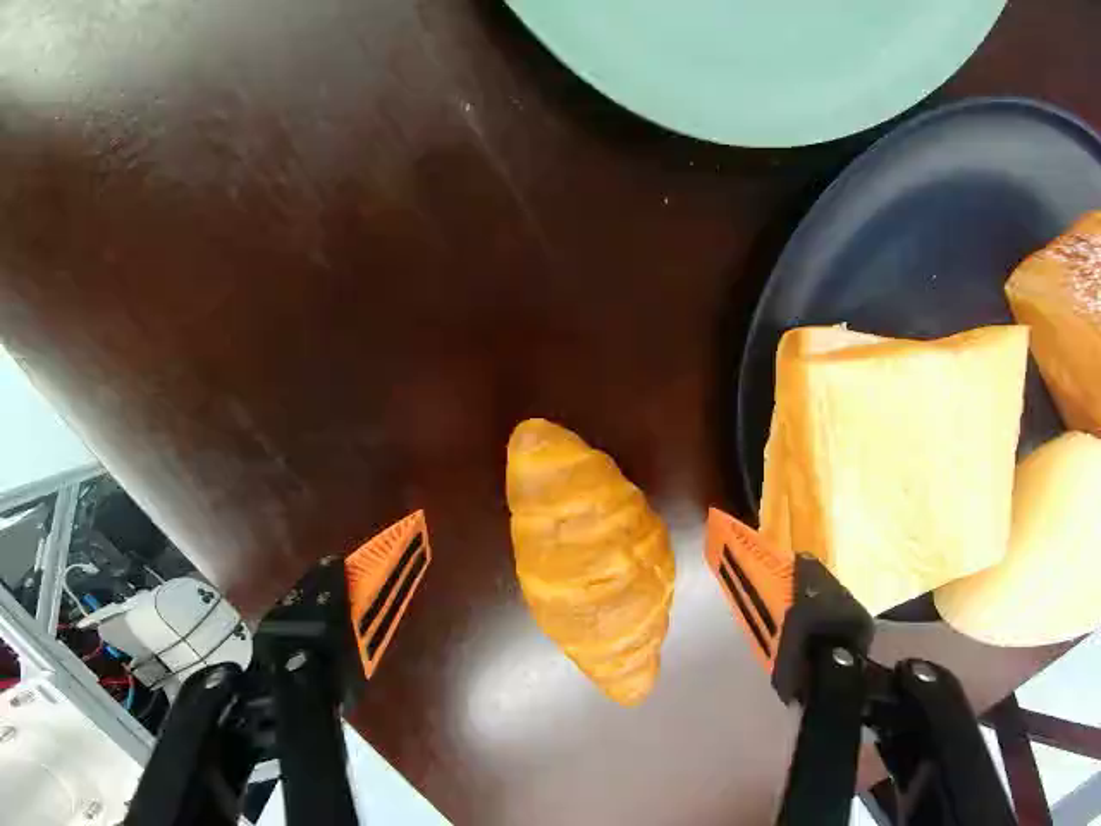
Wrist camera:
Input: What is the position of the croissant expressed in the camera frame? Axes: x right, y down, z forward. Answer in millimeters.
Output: (9, 50, 158)
